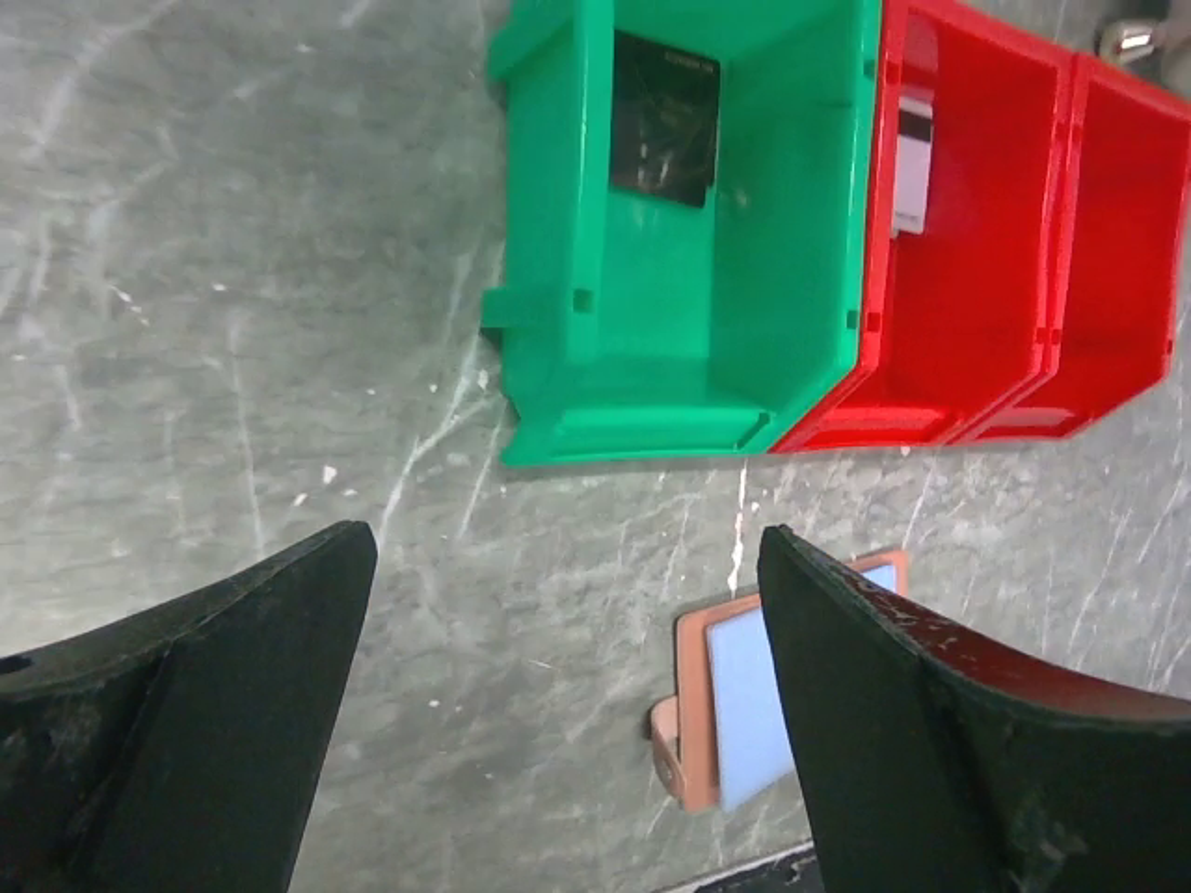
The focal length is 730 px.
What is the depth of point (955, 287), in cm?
35.6
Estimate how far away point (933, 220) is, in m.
0.365
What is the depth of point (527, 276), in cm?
25.0
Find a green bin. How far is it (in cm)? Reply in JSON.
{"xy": [659, 324], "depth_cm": 31.9}
